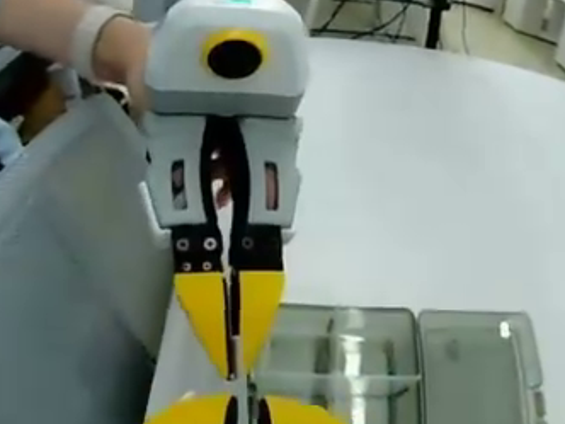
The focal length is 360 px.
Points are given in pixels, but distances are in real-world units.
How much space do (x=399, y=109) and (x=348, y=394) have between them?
1.349 feet

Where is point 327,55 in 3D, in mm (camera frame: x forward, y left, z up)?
(640, -90, 299)

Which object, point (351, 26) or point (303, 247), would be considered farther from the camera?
point (351, 26)

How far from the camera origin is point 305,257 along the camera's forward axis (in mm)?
333

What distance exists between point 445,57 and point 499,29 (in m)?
3.807

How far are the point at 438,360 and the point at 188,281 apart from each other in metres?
0.196

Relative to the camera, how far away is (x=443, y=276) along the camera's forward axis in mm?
316

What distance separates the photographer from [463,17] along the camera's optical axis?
3240 mm

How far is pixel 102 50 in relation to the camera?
23.0 cm

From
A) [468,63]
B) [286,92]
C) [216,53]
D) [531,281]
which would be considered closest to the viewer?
[216,53]

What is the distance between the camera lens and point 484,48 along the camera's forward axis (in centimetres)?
267.3

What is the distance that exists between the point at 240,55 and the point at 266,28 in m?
0.016

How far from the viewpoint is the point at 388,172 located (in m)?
0.412

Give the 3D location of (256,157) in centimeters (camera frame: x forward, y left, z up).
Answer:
(17.5, 1.3, 2.7)

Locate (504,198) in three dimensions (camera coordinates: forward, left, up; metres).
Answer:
(0.388, -0.278, 0.021)

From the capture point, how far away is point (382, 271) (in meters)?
0.322

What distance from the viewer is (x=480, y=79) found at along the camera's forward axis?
0.612 m

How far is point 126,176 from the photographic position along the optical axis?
0.308m

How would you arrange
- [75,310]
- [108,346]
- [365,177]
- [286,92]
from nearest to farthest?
[286,92]
[75,310]
[108,346]
[365,177]

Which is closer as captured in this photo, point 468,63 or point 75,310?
point 75,310

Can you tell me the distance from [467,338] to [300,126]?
20.6 centimetres

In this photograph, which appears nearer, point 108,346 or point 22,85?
point 108,346

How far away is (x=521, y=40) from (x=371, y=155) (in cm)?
421.1
